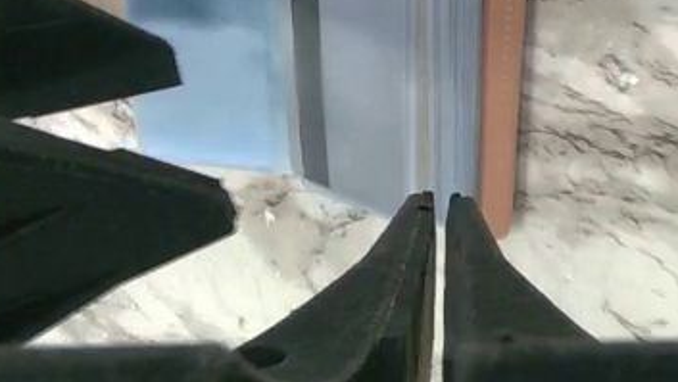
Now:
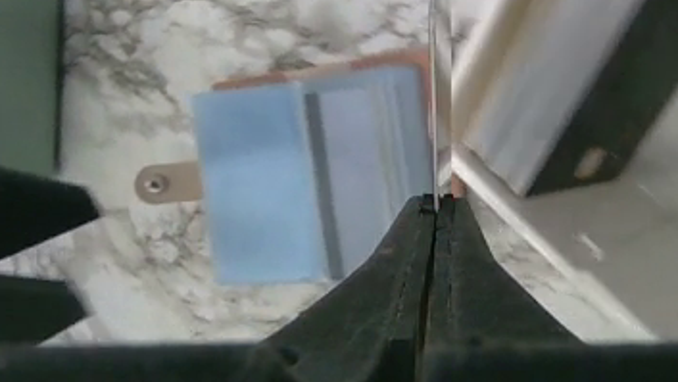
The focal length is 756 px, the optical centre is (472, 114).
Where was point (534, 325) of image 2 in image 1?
on the gripper
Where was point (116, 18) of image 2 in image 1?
out of view
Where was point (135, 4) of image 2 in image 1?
out of view
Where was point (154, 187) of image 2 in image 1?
hidden
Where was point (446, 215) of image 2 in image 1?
on the gripper
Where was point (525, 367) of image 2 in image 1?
on the gripper
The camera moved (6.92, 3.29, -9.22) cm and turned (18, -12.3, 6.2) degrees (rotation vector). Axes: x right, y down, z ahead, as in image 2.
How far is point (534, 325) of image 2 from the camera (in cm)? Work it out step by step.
Match in image 1: it moves with the camera, so can't triangulate
Estimated depth ≈ 8.4 cm
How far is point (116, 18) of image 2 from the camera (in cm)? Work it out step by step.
Match in image 1: out of view, so can't triangulate
Estimated depth ≈ 46.4 cm
